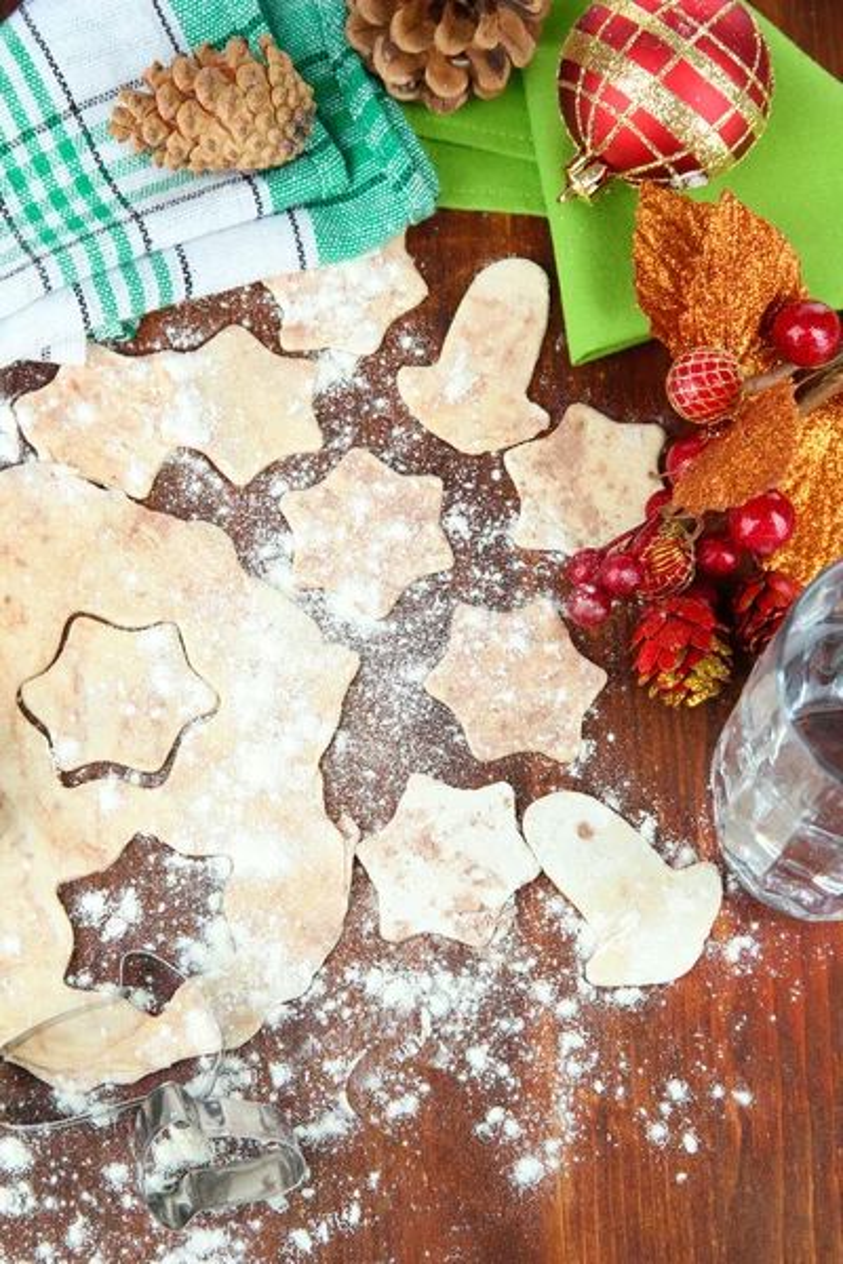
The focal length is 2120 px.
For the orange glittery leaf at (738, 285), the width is 5.4 cm.
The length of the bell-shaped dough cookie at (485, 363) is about 7.2 cm.
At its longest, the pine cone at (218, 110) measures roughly 6.9 cm.
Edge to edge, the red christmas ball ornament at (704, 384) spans 2.6 cm.
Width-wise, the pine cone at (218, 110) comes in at 4.3 cm.
